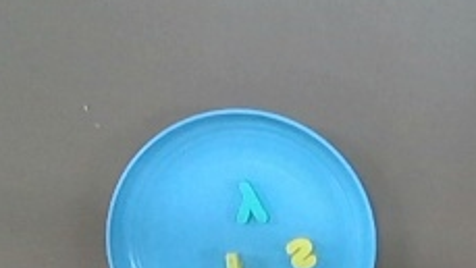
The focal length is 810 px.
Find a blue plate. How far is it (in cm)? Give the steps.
Position in the image: (181, 215)
Edges: (107, 240), (375, 240)
Size in pixels = 375 - 107 = 268 px
Physical size: about 19.8 cm
Depth = focal length * physical size / size in pixels = 810 * 19.8 / 268 = 59.8 cm
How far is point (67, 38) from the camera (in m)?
0.592
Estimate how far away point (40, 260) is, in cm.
62.5
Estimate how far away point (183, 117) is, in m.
0.600
